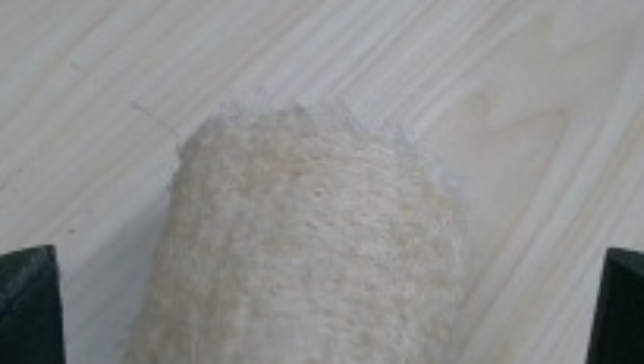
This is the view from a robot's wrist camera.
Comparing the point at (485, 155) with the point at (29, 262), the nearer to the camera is the point at (29, 262).
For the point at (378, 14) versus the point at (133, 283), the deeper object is the point at (378, 14).
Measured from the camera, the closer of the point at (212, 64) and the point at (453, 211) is the point at (453, 211).
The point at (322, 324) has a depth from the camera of 110 millimetres.
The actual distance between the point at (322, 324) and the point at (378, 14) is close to 139 millimetres.
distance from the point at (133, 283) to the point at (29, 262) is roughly 94 millimetres
